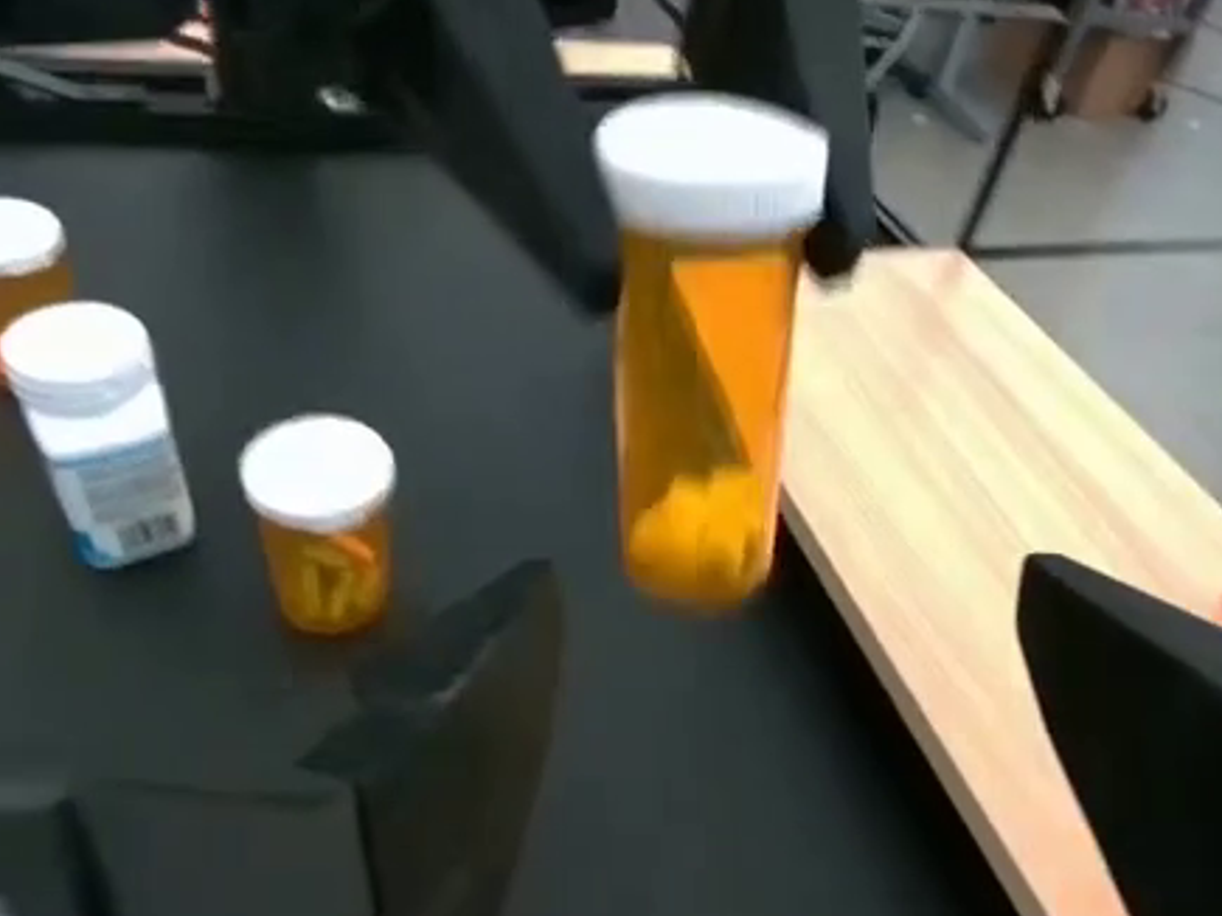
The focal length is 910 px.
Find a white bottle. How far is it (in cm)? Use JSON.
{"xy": [74, 349], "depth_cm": 28.4}
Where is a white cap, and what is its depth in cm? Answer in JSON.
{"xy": [712, 161], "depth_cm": 9.7}
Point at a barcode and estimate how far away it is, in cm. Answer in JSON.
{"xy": [150, 532], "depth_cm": 32.1}
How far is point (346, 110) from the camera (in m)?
0.563
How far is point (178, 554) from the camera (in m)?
0.333
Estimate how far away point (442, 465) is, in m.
0.391
